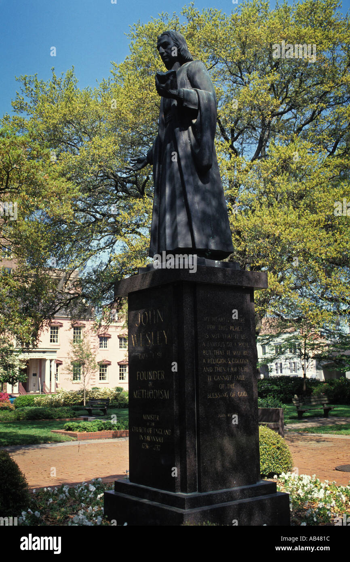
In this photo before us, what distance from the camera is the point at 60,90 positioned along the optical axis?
888 inches

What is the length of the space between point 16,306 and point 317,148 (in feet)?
40.4

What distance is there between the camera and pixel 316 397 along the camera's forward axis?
23.9m

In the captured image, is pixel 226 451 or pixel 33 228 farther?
pixel 33 228

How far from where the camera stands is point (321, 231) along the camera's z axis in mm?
16297

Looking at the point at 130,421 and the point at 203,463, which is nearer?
the point at 203,463

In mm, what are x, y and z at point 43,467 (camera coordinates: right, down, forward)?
(-3046, 4323, 12047)

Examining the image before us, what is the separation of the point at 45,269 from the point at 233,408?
1268 centimetres

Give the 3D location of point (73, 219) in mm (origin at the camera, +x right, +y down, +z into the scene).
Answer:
(-3871, -2341, 19828)

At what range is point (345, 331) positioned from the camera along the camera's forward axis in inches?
1262

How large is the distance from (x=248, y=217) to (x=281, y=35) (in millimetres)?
7968

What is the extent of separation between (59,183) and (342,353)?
24.5 meters

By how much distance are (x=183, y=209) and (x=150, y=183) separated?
15.1 metres

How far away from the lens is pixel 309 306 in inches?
611

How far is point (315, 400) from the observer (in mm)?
23891

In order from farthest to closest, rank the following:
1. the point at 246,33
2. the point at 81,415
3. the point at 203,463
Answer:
the point at 81,415 → the point at 246,33 → the point at 203,463

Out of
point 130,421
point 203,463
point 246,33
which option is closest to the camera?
point 203,463

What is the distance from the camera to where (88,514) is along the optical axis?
20.9 ft

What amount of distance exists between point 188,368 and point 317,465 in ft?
22.6

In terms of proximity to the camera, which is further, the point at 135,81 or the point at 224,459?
the point at 135,81

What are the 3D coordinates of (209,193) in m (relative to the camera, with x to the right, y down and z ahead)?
(0.44, -1.10, 6.51)

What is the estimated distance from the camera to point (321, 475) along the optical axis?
9750 millimetres

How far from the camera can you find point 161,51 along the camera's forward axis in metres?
6.82
